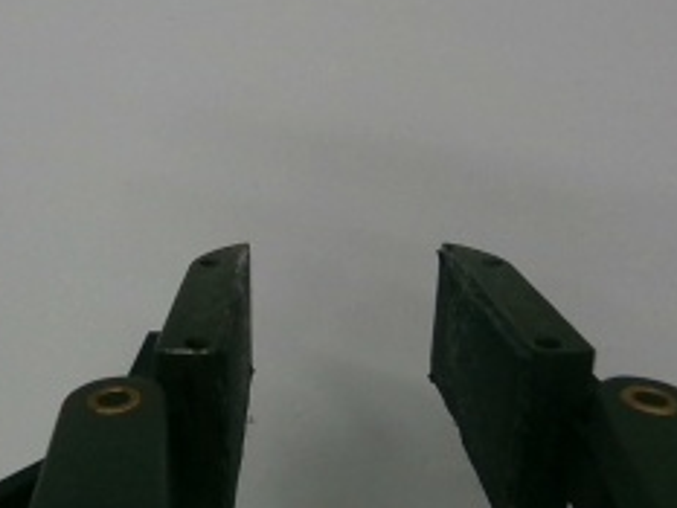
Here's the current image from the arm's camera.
measured depth of the spot at (521,152):
16 cm
nearer item, the spot at (300,480) vs the spot at (303,74):
the spot at (300,480)
range to the spot at (15,39):
18 cm
the spot at (521,236) or the spot at (565,399) in front:
the spot at (565,399)
